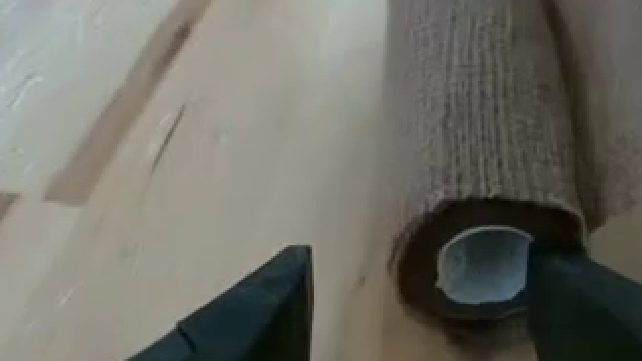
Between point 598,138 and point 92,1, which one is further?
point 92,1

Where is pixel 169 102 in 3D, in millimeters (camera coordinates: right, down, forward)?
(-40, -21, 174)

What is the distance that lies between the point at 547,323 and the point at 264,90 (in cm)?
10.7

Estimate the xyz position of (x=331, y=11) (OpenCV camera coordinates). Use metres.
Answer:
(0.003, -0.053, 0.204)

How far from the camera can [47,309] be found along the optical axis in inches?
5.21

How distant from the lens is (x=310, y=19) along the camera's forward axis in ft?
0.660

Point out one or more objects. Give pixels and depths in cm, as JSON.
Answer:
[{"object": "brown bandage roll", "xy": [487, 124], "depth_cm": 11.2}]

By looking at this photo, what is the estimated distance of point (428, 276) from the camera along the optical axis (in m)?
0.116

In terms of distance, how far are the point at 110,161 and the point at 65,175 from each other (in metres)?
0.010

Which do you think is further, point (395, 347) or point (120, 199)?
point (120, 199)

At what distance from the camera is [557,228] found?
4.17 inches

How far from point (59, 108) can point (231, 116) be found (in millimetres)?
44

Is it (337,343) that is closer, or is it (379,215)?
(337,343)

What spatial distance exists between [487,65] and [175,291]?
0.076 meters

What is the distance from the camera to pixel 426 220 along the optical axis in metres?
0.107

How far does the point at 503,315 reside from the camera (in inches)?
5.03

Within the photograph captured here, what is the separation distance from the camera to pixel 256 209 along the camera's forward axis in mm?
150

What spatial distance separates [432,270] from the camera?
115 millimetres
